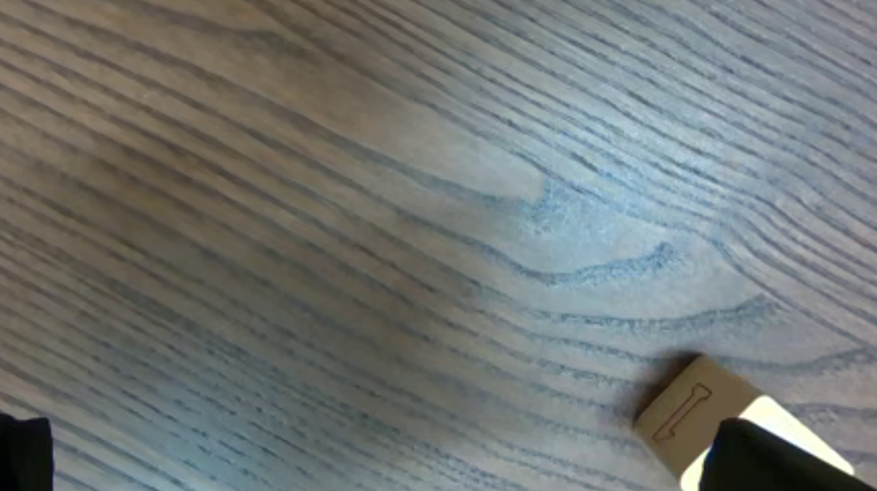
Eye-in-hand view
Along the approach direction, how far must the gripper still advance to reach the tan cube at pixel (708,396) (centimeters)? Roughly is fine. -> 6cm
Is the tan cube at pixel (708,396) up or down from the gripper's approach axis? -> down
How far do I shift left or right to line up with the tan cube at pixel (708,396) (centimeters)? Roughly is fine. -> right by 9cm
